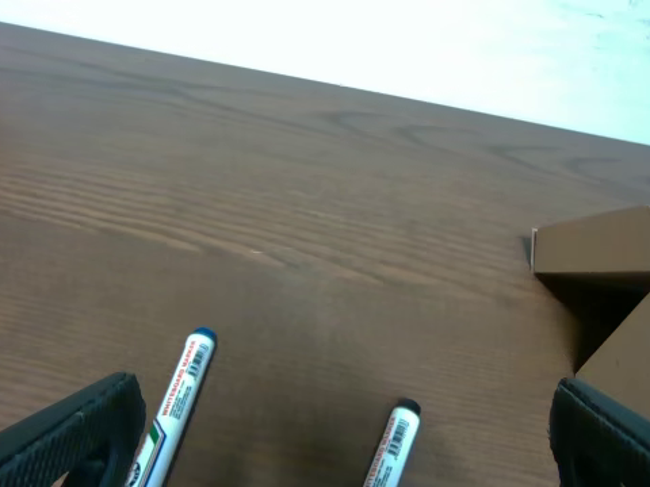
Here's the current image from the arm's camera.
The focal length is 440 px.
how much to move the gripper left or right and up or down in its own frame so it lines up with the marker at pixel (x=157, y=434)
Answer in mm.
You'd move 88 millimetres left and 101 millimetres down.
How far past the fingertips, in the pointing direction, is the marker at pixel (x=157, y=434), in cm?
Approx. 7.6 centimetres.
